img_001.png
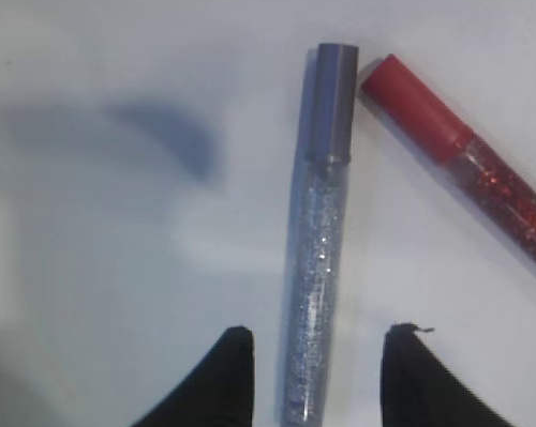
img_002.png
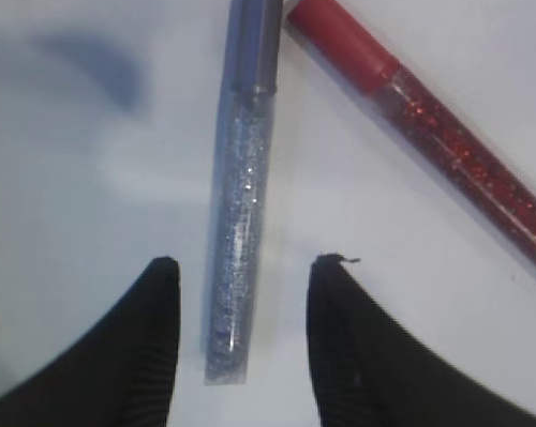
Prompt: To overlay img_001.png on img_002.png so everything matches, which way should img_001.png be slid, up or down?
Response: up

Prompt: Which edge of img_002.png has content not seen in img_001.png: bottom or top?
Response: bottom

